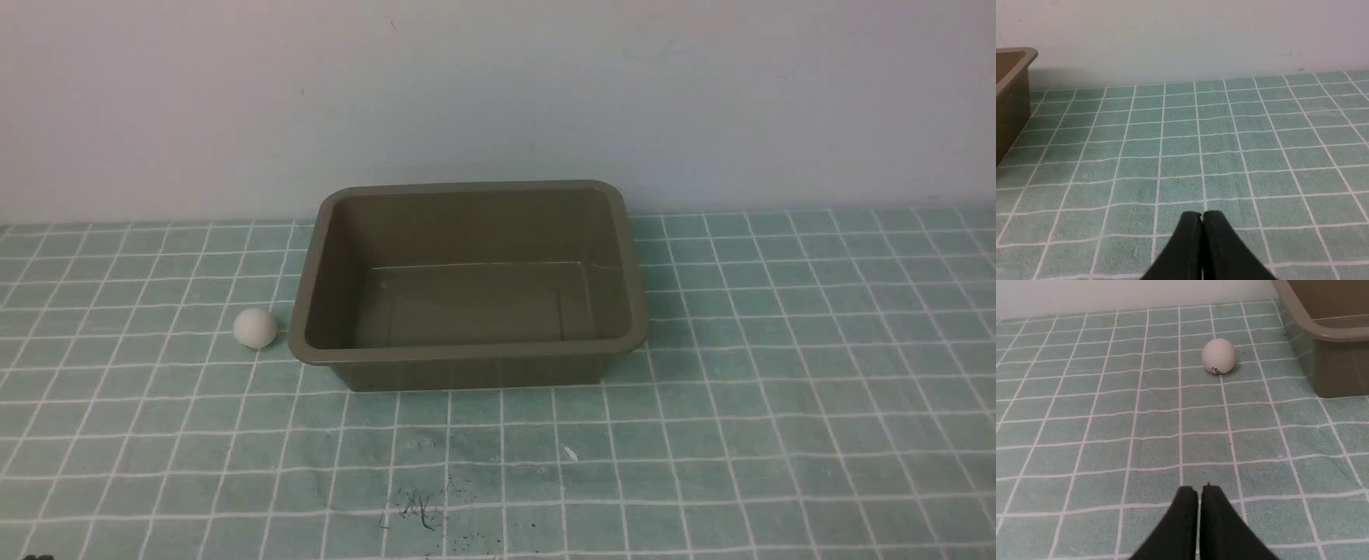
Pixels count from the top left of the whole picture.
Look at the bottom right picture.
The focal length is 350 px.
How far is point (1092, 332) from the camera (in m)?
0.489
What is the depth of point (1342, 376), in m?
0.330
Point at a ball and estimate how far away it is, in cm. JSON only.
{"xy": [1218, 356], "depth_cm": 38.5}
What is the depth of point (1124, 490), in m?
0.280
